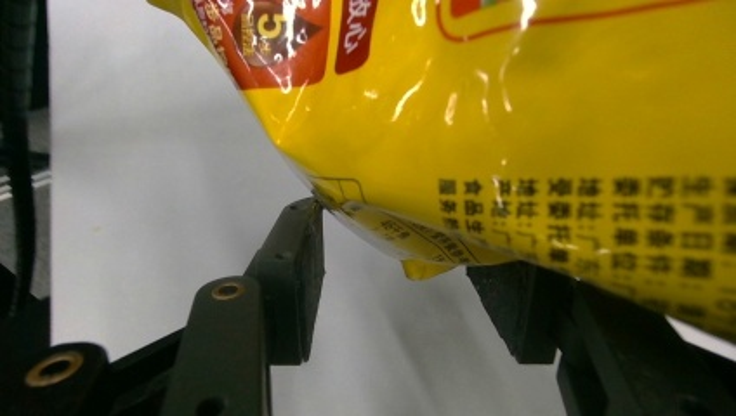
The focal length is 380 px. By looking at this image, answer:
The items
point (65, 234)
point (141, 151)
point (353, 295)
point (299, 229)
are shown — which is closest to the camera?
point (299, 229)

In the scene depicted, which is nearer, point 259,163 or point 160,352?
point 160,352

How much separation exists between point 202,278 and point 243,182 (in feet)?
0.16

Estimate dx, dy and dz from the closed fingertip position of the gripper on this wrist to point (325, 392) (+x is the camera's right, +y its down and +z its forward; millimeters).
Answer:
(-23, 55, 13)

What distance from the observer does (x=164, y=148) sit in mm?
191

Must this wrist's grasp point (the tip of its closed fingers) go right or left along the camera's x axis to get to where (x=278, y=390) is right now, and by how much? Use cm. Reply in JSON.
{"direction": "left", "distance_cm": 3.9}

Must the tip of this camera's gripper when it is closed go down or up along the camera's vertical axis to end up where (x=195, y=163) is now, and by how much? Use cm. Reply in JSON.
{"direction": "up", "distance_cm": 2.8}

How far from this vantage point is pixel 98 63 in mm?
233

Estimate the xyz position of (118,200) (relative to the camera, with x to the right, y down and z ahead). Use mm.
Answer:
(-116, -3, 176)

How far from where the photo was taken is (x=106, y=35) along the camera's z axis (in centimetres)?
24.7

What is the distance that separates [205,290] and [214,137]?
0.14 meters

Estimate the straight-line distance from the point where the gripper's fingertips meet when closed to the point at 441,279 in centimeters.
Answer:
4.2

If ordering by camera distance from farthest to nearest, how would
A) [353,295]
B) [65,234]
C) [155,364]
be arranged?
[65,234]
[353,295]
[155,364]

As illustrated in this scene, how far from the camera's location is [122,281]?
6.03 inches

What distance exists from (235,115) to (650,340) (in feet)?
0.64

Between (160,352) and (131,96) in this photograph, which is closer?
(160,352)

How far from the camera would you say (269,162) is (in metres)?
0.18

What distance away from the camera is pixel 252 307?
0.06m

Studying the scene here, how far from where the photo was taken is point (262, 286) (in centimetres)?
7.2

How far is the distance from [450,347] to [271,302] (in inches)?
3.14

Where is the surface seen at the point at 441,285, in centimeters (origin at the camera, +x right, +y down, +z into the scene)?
(2.8, 2.9, 14.2)

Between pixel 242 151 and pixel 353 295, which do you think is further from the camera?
pixel 242 151

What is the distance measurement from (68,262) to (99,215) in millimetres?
24

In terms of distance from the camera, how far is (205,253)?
0.16 m

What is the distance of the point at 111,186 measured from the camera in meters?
0.18

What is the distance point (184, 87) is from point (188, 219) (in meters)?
0.09

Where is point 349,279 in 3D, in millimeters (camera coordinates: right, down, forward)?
(-7, 28, 146)
